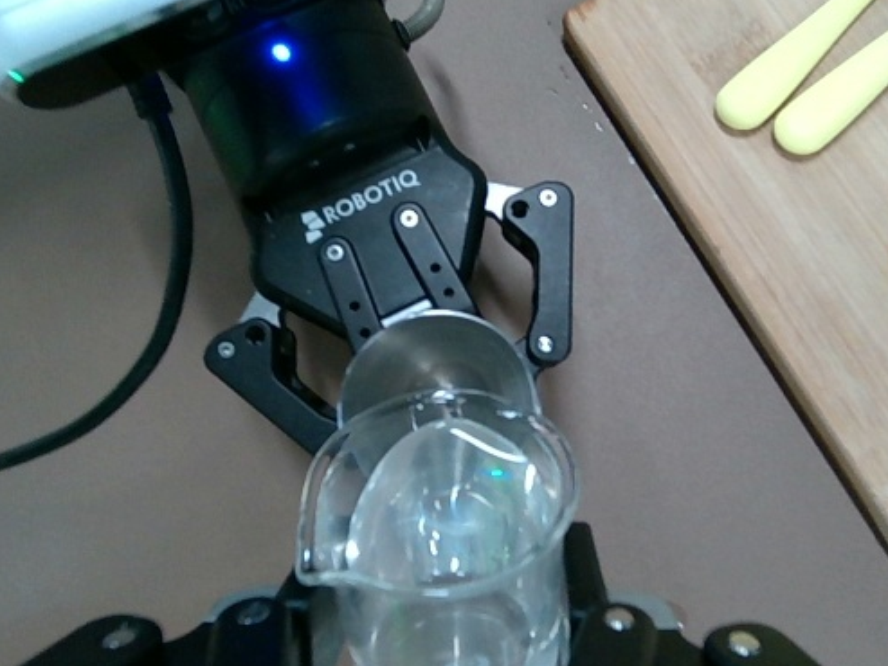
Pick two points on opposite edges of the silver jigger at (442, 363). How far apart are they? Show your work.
Real size ~ 4.6 cm
Opposite edges: (347, 369), (525, 358)
Size in pixels = sqrt((525 - 347)**2 + (369 - 358)**2) = 178 px
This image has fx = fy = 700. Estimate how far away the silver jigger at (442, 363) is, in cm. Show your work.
Depth = focal length * real size / size in pixels = 700 * 4.6 / 178 = 18.1 cm
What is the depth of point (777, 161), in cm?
28.2
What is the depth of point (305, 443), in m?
0.194
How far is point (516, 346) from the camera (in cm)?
18.8
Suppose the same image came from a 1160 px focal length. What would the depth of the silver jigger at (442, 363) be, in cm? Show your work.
Depth = focal length * real size / size in pixels = 1160 * 4.6 / 178 = 30.0 cm
